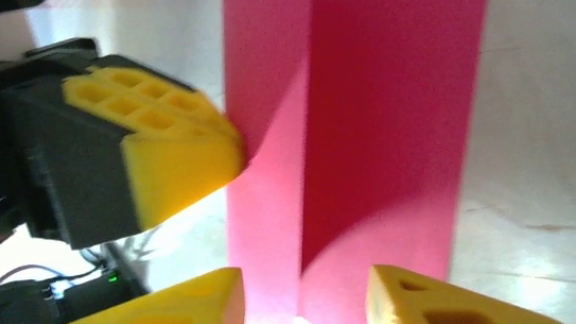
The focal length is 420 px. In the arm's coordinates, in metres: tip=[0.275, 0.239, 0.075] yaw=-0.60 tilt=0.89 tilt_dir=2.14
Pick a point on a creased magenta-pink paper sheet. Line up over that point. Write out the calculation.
Creased magenta-pink paper sheet: at (353, 5)
Going straight down, the gripper lands at: (455, 218)
Gap right in the picture ≈ -0.041 m
Gap up in the picture ≈ 0.072 m
Picture right, in the arm's axes = (cos(yaw), sin(yaw)) = (cos(-0.60), sin(-0.60)) = (0.825, -0.565)
Picture up, in the arm's axes = (-sin(yaw), cos(yaw)) = (0.565, 0.825)
Move = gap right * picture right + gap up * picture up = -0.041 * (0.825, -0.565) + 0.072 * (0.565, 0.825) = (0.007, 0.083) m
Goal = tip + move = (0.275, 0.239) + (0.007, 0.083) = (0.282, 0.322) m
Length of the move = sqrt(0.007^2 + 0.083^2) = 0.083 m
Lined up before the move (within 0.02 m)? 0.083 >= 0.02, so no
